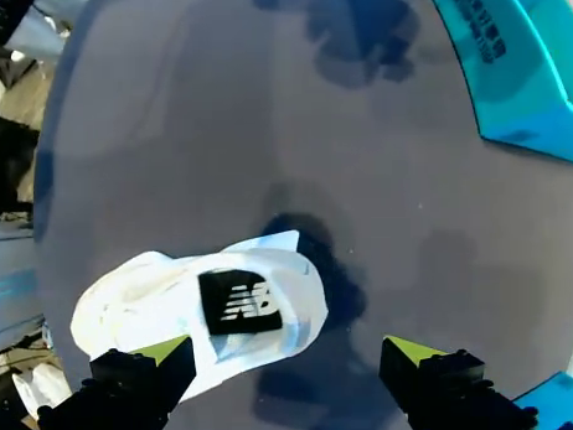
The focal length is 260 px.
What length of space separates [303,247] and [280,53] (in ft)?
0.713

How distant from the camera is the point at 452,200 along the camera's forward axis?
24.4 centimetres

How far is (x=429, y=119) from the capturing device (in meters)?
0.248

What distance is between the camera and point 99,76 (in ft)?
0.885

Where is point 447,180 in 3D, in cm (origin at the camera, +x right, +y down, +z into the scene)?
(17.4, -4.2, 24.5)

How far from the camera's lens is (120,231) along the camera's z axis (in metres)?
0.258

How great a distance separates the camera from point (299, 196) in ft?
0.824

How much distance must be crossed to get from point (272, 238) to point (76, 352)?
353 millimetres

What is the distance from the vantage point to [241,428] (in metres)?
0.244

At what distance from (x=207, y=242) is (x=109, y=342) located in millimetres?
142

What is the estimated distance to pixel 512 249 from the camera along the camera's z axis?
9.35 inches

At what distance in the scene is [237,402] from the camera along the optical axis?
24.6cm

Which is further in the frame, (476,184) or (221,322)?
(476,184)

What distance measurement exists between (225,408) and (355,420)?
0.163 metres

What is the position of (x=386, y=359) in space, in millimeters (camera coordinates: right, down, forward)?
(42, 60, 92)

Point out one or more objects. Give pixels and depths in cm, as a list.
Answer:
- sneaker [201,314]: 16.3 cm

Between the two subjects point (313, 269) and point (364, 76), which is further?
point (364, 76)
